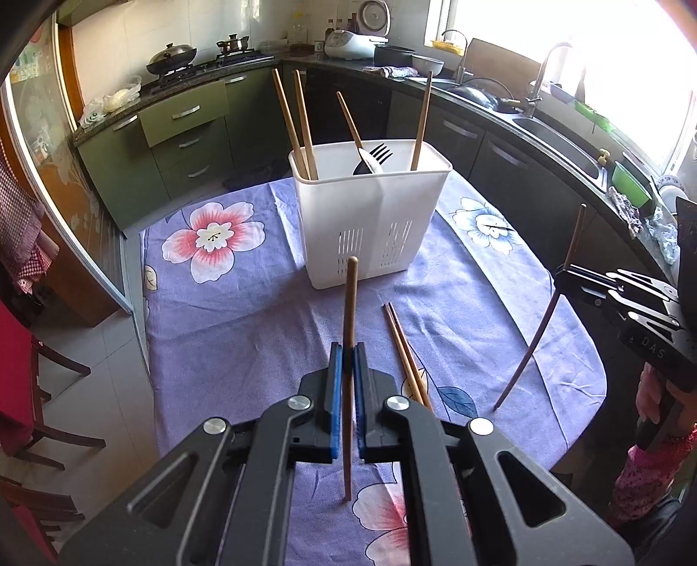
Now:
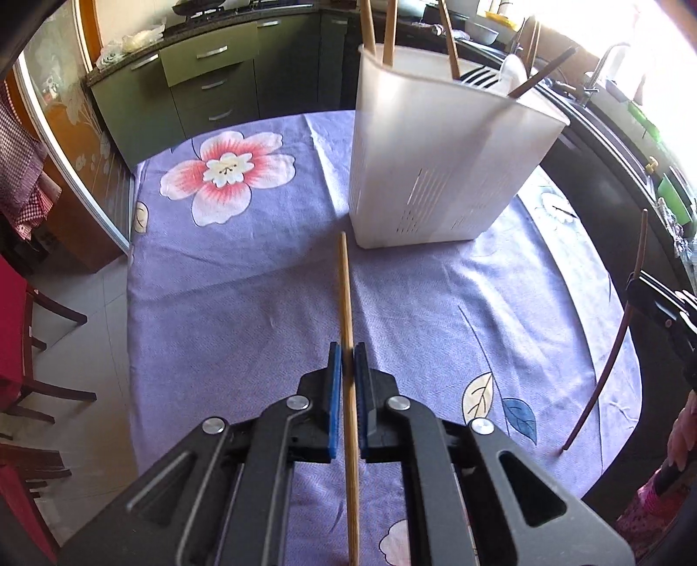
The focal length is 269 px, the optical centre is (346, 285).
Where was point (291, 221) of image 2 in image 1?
[265, 275]
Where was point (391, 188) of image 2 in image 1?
[323, 248]
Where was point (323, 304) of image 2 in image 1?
[291, 331]
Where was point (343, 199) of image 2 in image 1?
[301, 254]
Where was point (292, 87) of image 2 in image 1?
[262, 139]
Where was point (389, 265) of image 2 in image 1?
[337, 299]
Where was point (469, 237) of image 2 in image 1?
[402, 269]
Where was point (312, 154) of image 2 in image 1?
[276, 219]
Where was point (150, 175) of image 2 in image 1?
[153, 242]
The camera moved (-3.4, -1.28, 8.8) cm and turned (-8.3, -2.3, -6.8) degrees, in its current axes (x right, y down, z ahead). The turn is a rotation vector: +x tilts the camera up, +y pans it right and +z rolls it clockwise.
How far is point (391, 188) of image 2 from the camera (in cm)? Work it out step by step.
Match in image 1: (323, 248)
Lens distortion: small
Corrected for the turn = (323, 248) rotated by (8.3, 2.3, 6.8) degrees = (340, 205)
Parallax in x = 340 − 391 = -51 px
Pixels from centre = 340 − 346 = -6 px
Depth = (focal length × move right − pixels from centre × move ahead) / parallax = (269 × (-3.4) − (-6) × 8.8) / (-51) = (-914.6 − (-52.8)) / (-51) = -861.8 / (-51) = 16.9 cm
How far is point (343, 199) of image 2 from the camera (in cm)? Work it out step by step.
Match in image 1: (301, 254)
Lens distortion: small
Corrected for the turn = (301, 254) rotated by (8.3, 2.3, 6.8) degrees = (317, 209)
Parallax in x = 317 − 343 = -26 px
Pixels from centre = 317 − 346 = -29 px
Depth = (focal length × move right − pixels from centre × move ahead) / parallax = (269 × (-3.4) − (-29) × 8.8) / (-26) = (-914.6 − (-255.2)) / (-26) = -659.4 / (-26) = 25.4 cm
